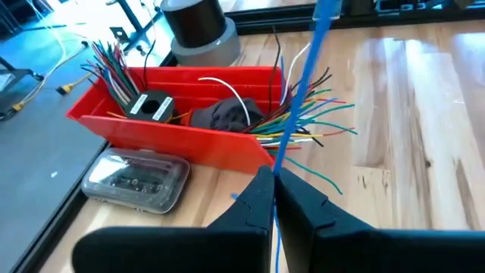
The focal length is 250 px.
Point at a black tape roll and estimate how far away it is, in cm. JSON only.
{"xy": [194, 16], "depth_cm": 40.4}
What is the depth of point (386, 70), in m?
0.361
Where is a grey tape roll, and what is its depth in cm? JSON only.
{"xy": [216, 54], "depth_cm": 44.5}
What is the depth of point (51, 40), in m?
2.856
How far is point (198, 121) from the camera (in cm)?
32.0
